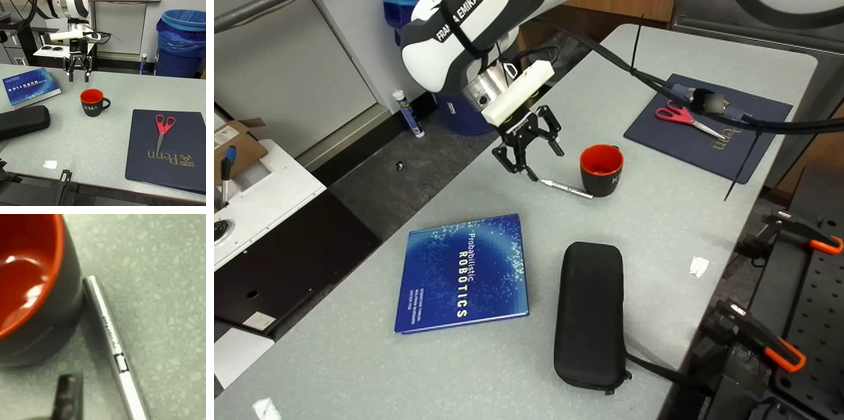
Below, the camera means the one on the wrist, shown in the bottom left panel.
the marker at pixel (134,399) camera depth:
24 cm
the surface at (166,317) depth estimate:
26 cm
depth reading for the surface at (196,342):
25 cm
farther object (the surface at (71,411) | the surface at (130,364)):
The surface at (130,364)
